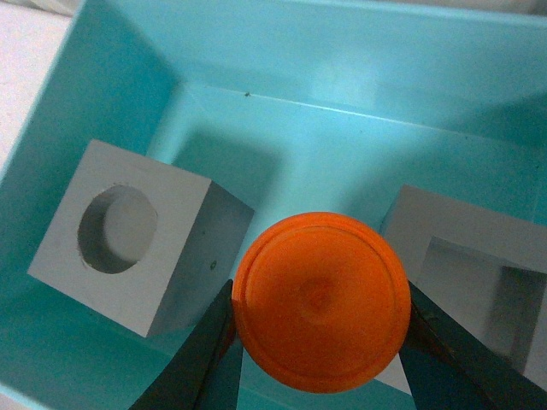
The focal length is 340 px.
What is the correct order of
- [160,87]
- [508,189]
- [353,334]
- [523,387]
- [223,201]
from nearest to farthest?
[523,387] < [353,334] < [223,201] < [508,189] < [160,87]

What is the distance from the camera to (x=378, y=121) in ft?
0.848

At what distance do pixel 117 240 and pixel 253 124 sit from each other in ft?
0.464

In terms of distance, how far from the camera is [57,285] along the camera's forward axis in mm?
193

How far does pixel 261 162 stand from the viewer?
27.3 cm

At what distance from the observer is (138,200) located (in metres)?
0.203

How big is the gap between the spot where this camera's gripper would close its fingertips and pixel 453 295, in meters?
0.098

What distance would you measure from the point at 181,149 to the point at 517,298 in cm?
25.4

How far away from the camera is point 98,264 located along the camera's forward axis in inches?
7.69

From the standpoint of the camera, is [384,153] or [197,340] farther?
[384,153]

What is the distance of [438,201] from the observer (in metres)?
0.159

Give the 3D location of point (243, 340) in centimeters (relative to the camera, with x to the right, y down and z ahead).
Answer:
(-0.8, 3.3, 8.4)

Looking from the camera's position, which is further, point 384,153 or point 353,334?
point 384,153

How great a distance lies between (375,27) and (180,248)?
0.156m

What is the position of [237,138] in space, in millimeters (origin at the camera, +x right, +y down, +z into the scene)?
(-31, -59, 283)

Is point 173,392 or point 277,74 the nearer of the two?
point 173,392

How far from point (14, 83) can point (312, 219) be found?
418 millimetres

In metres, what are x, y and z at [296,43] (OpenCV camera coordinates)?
(0.014, -0.103, 0.211)

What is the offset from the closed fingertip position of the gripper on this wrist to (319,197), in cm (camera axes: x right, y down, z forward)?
(2.6, -3.1, 15.6)

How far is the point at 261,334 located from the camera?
84mm

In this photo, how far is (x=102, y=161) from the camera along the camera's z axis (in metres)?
0.207

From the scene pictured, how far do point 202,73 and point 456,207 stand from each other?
0.222 meters

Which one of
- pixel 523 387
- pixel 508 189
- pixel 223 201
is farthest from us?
pixel 508 189

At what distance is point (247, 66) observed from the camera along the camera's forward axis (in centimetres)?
25.2

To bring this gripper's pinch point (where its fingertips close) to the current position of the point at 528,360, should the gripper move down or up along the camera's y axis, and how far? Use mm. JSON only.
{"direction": "down", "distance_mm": 40}

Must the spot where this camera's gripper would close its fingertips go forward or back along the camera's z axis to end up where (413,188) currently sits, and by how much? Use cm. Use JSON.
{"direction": "forward", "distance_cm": 6.2}

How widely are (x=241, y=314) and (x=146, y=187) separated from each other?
0.440 feet
